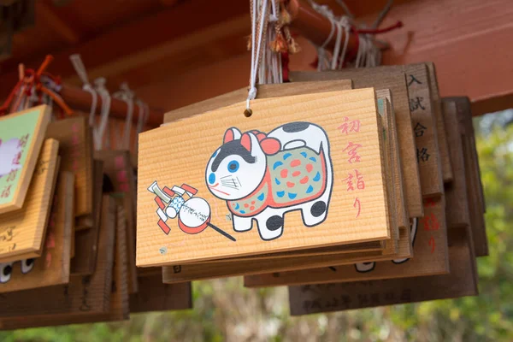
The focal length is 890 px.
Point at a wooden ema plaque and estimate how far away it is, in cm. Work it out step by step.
Position in the image: (262, 183)
Edge pixels: (138, 207), (380, 152)
Apparent size = √((380 - 138)² + (207 - 152)²) = 248 px
Real size ≈ 14.2 cm
Depth = focal length · real size / apparent size = 890 · 14.2 / 248 = 51.0 cm
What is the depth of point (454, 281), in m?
0.622
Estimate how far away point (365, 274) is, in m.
0.603
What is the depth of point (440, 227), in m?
0.582
